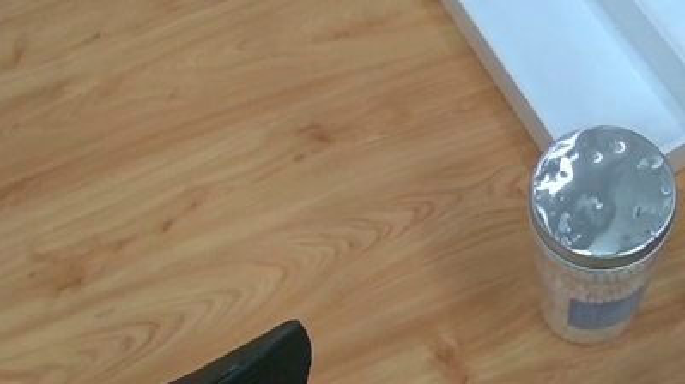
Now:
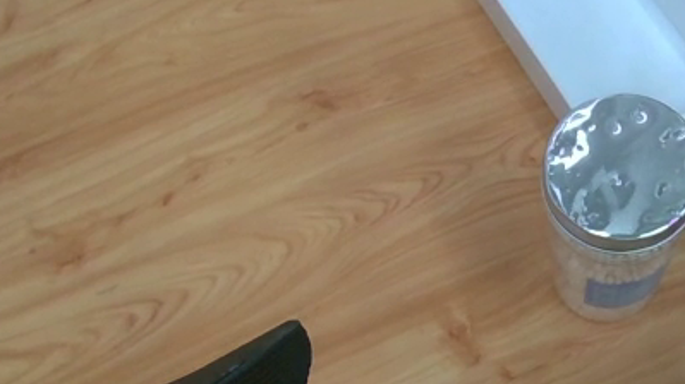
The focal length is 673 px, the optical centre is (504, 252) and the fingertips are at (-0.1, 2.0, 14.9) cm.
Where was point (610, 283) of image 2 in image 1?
[592, 303]
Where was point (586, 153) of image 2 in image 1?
[569, 179]
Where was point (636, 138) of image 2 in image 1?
[615, 165]
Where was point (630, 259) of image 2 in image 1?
[611, 278]
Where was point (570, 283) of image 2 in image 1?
[555, 304]
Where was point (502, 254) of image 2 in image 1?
[489, 280]
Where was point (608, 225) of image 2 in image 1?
[590, 245]
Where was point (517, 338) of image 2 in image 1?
[503, 360]
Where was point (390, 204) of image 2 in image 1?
[383, 232]
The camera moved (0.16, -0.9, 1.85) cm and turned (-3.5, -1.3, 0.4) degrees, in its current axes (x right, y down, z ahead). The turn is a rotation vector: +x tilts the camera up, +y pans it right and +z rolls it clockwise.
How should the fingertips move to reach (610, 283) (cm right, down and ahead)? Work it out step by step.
Same point in image 1: (592, 303)
Lens distortion: small
With the camera's turn undone = (592, 303) rotated by (3.5, 1.3, -0.4) degrees = (608, 261)
Shift in y = 261 - 283 = -22 px
Pixels from centre = 261 - 252 = 9 px
Depth = (focal length · move down - pixels from centre · move ahead) / shift = (673 · (-0.9) - 9 · 1.85) / (-22) = (-605.7 - 16.65) / (-22) = -622.35 / (-22) = 28.3 cm
Right of the camera = (x - centre x) · depth / focal length = (610 - 504) · 28.3 / 673 = 4.5 cm
Down from the camera = (y - centre y) · depth / focal length = (283 - 252) · 28.3 / 673 = 1.3 cm
From the fingertips = (right, down, depth) - fingertips = (4.5, 1.3, 28.3) - (-0.1, 2.0, 14.9) = (4.6, -0.7, 13.4) cm
Between the fingers? no
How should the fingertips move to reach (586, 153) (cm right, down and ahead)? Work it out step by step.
Same point in image 1: (569, 179)
Lens distortion: small
With the camera's turn undone = (569, 179) rotated by (3.5, 1.3, -0.4) degrees = (584, 136)
Shift in y = 136 - 153 = -17 px
Pixels from centre = 136 - 252 = -116 px
Depth = (focal length · move down - pixels from centre · move ahead) / shift = (673 · (-0.9) - (-116) · 1.85) / (-17) = (-605.7 - (-214.6)) / (-17) = -391.1 / (-17) = 23.0 cm
Right of the camera = (x - centre x) · depth / focal length = (586 - 504) · 23.0 / 673 = 2.8 cm
Down from the camera = (y - centre y) · depth / focal length = (153 - 252) · 23.0 / 673 = -3.4 cm
From the fingertips = (right, down, depth) - fingertips = (2.8, -3.4, 23.0) - (-0.1, 2.0, 14.9) = (2.9, -5.4, 8.1) cm
Between the fingers? no
